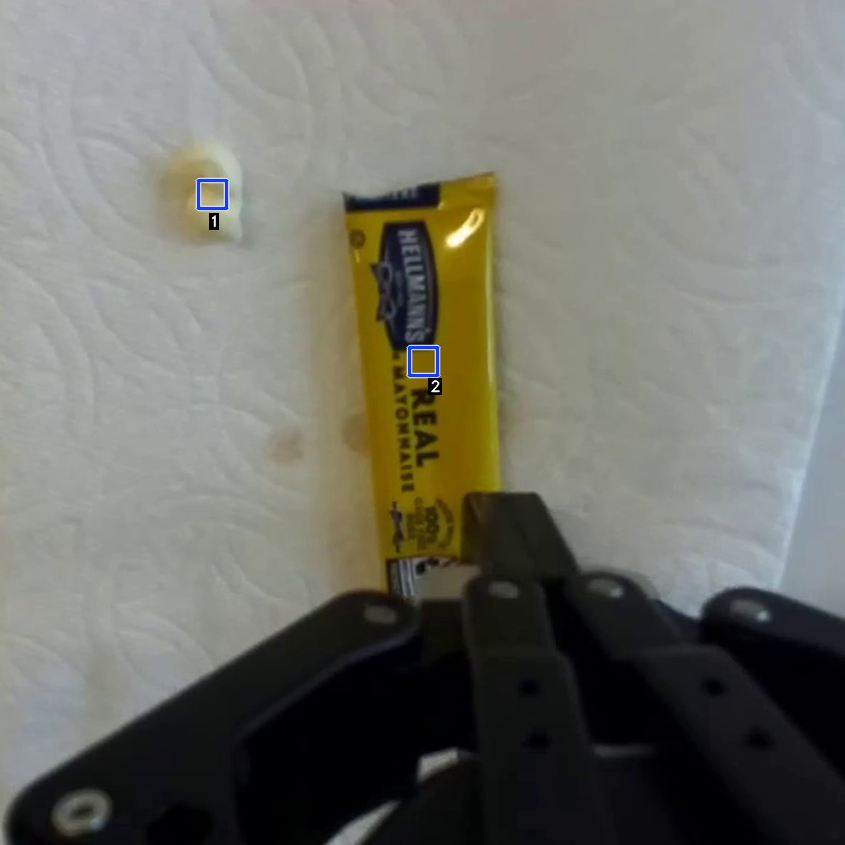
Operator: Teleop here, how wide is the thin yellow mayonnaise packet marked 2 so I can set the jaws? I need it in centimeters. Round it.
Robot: About 3 centimetres.
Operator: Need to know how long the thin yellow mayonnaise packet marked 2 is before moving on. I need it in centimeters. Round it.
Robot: About 8 centimetres.
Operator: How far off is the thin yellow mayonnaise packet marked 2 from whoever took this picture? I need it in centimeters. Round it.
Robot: About 18 centimetres.
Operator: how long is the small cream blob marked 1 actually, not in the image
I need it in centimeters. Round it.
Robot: About 2 centimetres.
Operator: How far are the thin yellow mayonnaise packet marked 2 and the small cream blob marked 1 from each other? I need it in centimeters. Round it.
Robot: About 5 centimetres.
